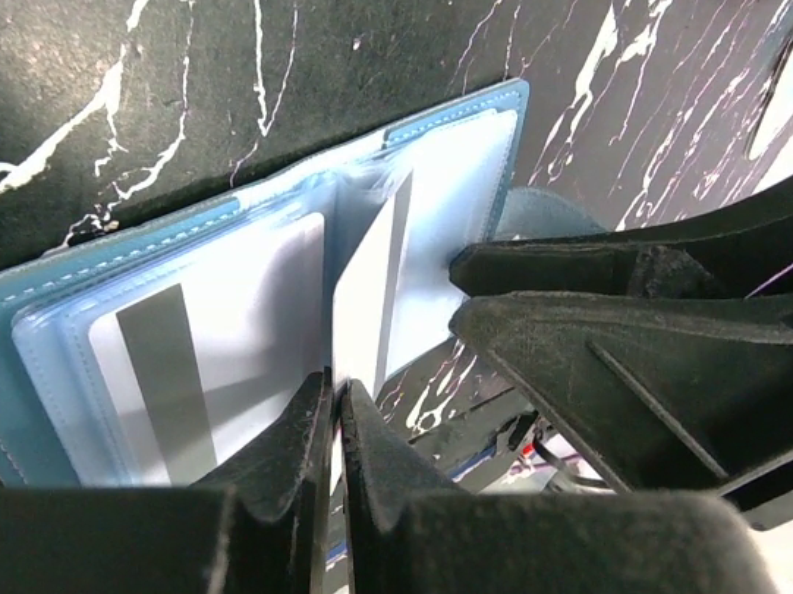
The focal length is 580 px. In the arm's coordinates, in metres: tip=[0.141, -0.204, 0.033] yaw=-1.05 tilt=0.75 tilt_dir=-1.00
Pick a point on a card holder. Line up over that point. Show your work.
Card holder: pixel (3, 341)
Going straight down, the gripper lands at: (306, 358)
Gap right in the picture ≈ -0.058 m
Gap up in the picture ≈ 0.050 m
Picture right, in the arm's axes = (cos(yaw), sin(yaw)) = (cos(-1.05), sin(-1.05)) = (0.498, -0.867)
Picture up, in the arm's axes = (-sin(yaw), cos(yaw)) = (0.867, 0.498)
Move = gap right × picture right + gap up × picture up = -0.058 × (0.498, -0.867) + 0.050 × (0.867, 0.498) = (0.014, 0.075) m
Goal = tip + move = (0.141, -0.204) + (0.014, 0.075) = (0.155, -0.129) m
Length of the move = √(0.014² + 0.075²) = 0.076 m
Already lined up (within 0.02 m)? 0.076 ≥ 0.02, so no
